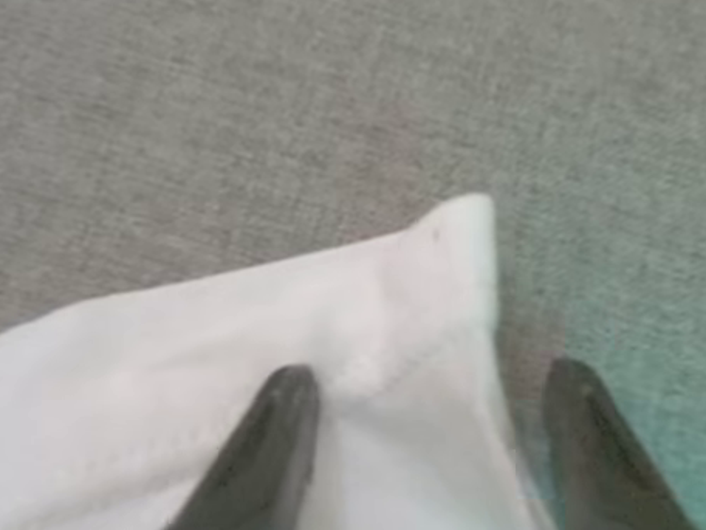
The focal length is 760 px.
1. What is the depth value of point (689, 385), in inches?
4.4 inches
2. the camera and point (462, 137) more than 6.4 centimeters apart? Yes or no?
Yes
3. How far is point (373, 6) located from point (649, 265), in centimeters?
6.6 centimeters
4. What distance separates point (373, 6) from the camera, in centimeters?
13.8 centimeters
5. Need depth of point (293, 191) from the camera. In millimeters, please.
129 millimeters
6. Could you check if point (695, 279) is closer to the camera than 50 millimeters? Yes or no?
No
